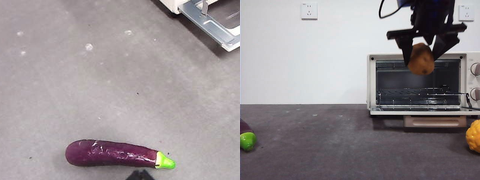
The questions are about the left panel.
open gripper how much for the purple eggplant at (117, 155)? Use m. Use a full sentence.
The purple eggplant at (117, 155) is approximately 0.034 m in width.

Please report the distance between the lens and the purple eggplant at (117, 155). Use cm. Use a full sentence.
The range from the camera to the purple eggplant at (117, 155) is 39.8 cm.

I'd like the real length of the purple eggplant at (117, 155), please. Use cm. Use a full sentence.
Lengthwise, the purple eggplant at (117, 155) comes in at around 15.3 cm.

